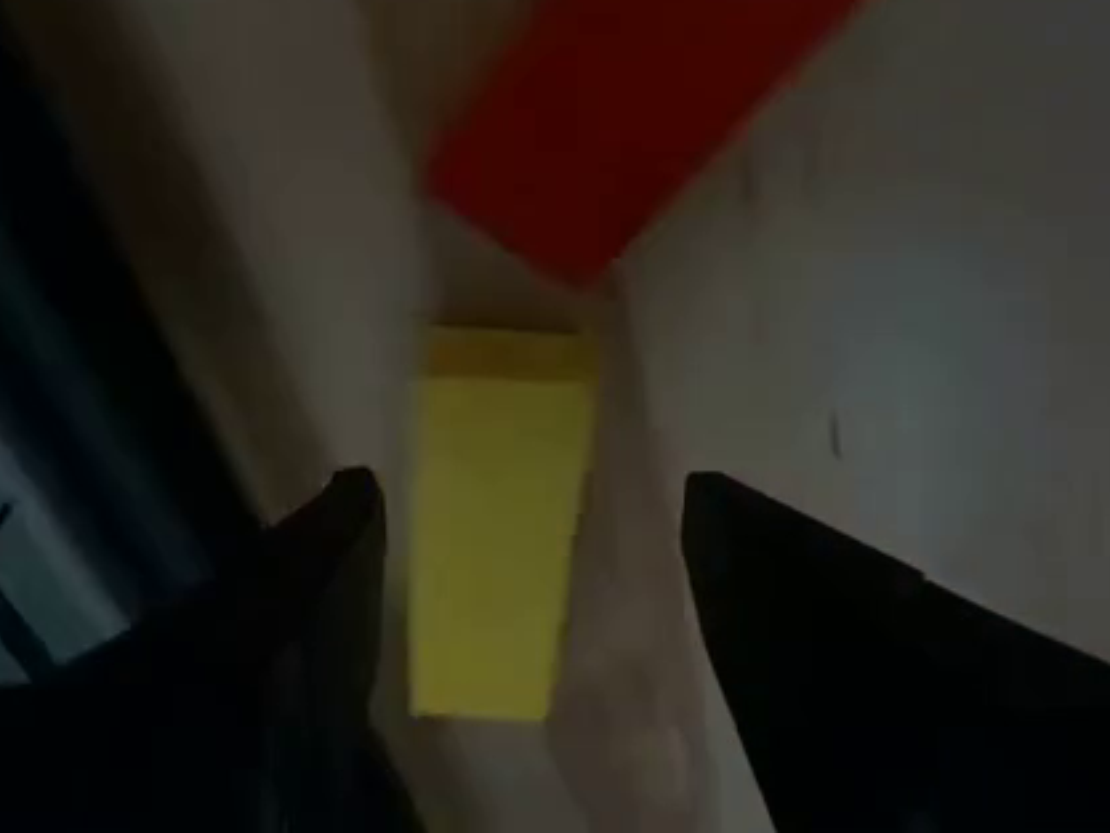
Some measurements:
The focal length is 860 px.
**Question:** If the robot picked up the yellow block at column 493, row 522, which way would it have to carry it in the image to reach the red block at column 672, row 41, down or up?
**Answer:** Up.

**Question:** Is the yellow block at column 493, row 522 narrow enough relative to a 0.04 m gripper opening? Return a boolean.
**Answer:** True

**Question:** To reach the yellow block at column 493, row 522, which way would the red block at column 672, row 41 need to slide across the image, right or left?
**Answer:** Left.

